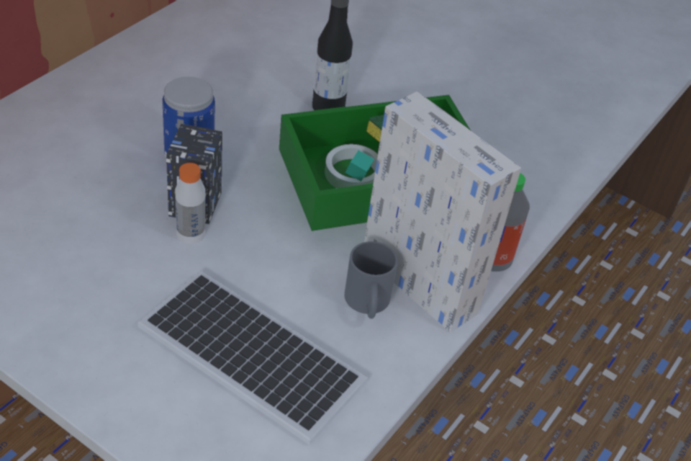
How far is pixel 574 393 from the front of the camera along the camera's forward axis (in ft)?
7.625

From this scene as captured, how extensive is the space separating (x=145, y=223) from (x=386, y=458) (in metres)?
0.890

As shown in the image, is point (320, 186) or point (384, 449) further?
point (384, 449)

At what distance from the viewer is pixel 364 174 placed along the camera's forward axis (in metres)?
1.593

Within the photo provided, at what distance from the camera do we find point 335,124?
1.674 metres

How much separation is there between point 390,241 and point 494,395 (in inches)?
37.78

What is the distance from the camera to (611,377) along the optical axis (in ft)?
7.775

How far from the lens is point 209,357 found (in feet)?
4.409

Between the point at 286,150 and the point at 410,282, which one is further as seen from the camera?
the point at 286,150

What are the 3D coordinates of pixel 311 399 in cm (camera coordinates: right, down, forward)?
(-4.5, 22.2, 131.2)

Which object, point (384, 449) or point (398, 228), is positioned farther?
point (384, 449)

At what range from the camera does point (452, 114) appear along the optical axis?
1692mm

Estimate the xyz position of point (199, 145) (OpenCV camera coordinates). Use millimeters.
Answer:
(-218, -126, 1480)

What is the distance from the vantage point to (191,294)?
1419 millimetres

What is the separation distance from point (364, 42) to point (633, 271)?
1.105 meters

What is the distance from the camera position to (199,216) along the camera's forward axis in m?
1.480

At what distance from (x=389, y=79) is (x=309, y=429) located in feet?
2.629

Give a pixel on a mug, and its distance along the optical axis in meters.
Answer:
(370,287), 1.407 meters
